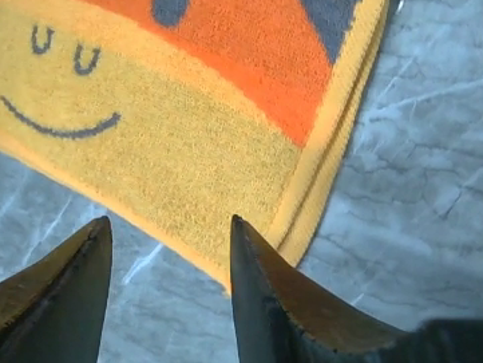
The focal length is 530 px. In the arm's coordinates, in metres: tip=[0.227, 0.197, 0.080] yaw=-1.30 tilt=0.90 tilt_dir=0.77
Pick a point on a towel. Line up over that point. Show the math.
Towel: pixel (151, 23)
Where the gripper would land: (260, 198)
Error right in the image ≈ -0.049 m
Error up in the image ≈ 0.070 m
Image right, in the arm's axes = (cos(yaw), sin(yaw)) = (cos(-1.30), sin(-1.30)) = (0.267, -0.964)
Image up, in the arm's axes = (-sin(yaw), cos(yaw)) = (0.964, 0.267)
Move = error right · image right + error up · image up = -0.049 · (0.267, -0.964) + 0.070 · (0.964, 0.267) = (0.054, 0.066) m
Target = tip + move = (0.227, 0.197) + (0.054, 0.066) = (0.281, 0.263) m
Length of the move = √(0.054² + 0.066²) = 0.085 m
Already lined up (within 0.02 m)? 0.085 ≥ 0.02, so no
